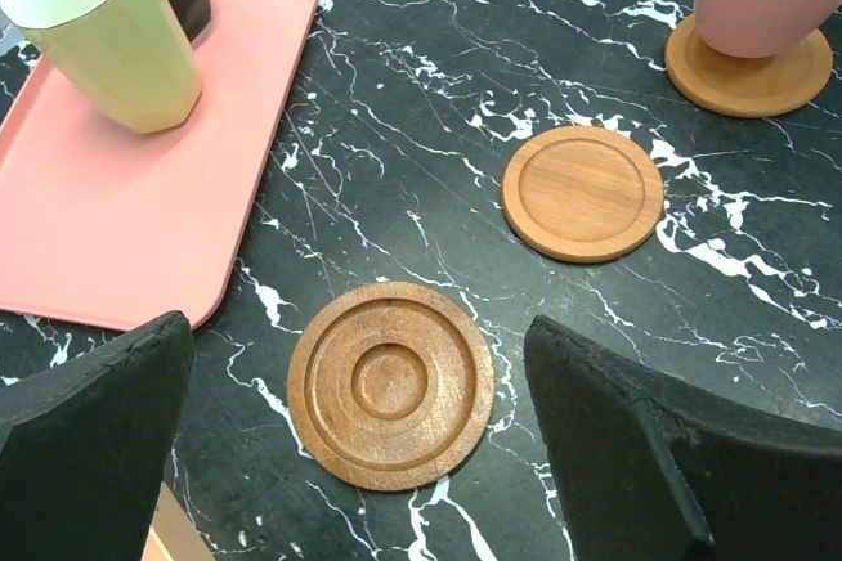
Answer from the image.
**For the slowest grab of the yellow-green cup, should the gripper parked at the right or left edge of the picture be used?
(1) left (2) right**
2

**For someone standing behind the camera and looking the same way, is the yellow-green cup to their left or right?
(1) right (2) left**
2

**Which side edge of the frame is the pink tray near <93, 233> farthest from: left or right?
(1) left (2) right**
2

